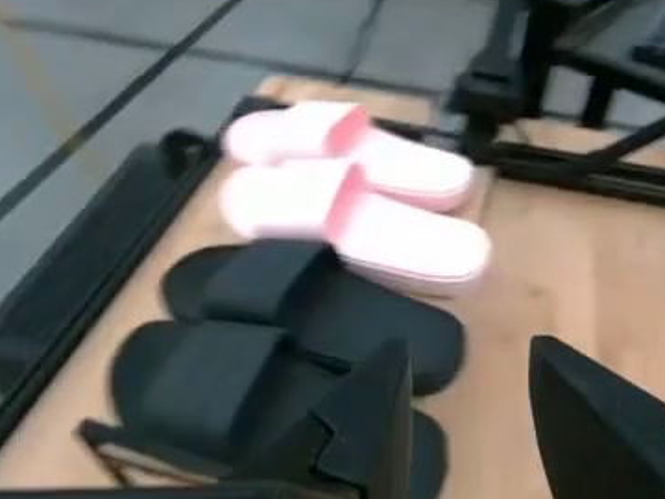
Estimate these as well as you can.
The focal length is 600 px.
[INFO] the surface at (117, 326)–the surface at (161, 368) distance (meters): 0.301
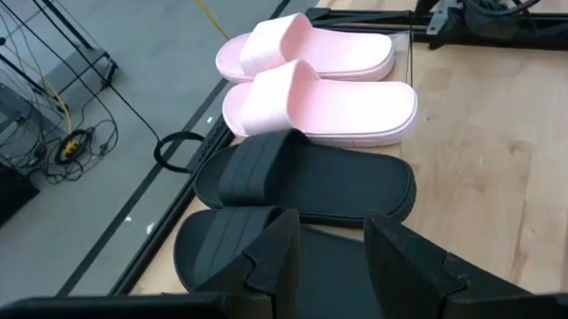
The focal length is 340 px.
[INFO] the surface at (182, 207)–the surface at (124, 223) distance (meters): 1.388
